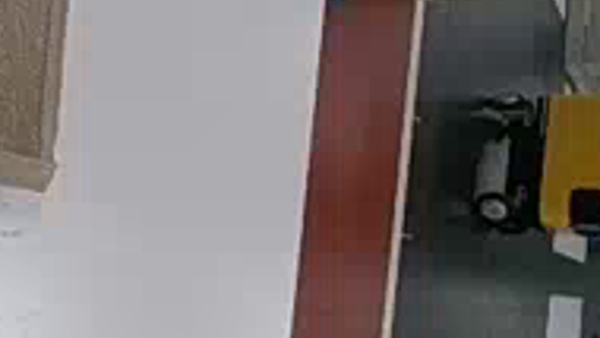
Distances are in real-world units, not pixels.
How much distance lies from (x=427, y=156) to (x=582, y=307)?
17.739ft

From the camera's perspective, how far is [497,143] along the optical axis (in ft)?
14.86

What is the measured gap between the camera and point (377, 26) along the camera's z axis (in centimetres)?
287.7

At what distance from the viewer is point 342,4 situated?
8.468 feet

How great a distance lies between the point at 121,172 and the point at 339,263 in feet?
7.62

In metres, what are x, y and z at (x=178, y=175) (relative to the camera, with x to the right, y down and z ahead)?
(-0.073, 0.004, 0.403)

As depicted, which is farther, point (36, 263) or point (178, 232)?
point (178, 232)

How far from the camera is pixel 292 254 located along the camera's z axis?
1.723 ft

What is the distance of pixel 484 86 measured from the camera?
4241mm

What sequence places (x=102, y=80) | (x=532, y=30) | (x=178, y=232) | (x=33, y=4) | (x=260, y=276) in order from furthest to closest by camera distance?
(x=532, y=30) → (x=260, y=276) → (x=178, y=232) → (x=102, y=80) → (x=33, y=4)

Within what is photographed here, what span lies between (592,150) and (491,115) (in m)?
0.74

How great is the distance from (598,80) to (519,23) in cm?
219.4

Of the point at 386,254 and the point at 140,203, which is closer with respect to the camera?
the point at 140,203

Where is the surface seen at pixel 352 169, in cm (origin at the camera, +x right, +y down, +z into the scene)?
(19.1, 0.1, 271.3)

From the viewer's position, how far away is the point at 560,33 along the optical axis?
6229 millimetres

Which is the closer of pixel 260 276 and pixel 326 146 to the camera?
pixel 260 276

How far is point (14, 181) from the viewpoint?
0.28m

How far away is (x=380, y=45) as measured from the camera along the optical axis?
2909 millimetres

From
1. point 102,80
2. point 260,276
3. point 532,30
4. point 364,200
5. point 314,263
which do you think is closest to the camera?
point 102,80

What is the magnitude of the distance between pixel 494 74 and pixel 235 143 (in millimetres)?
4175

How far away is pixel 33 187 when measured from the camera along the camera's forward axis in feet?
0.94

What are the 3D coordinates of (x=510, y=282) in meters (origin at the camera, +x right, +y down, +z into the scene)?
(1.452, 0.803, 5.028)

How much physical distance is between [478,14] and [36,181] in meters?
4.05
